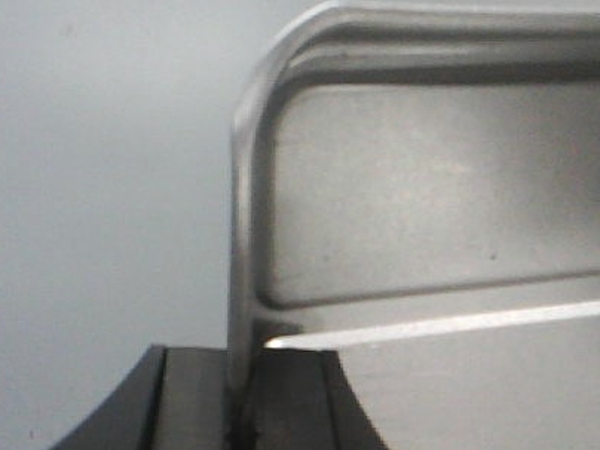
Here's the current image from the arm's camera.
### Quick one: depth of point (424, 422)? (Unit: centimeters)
17.7 centimeters

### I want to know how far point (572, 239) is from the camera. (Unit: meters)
0.175 meters

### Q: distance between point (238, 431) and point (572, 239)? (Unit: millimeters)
105 millimeters

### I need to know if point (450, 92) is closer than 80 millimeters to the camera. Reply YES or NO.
NO

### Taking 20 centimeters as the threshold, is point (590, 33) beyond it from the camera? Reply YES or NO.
NO

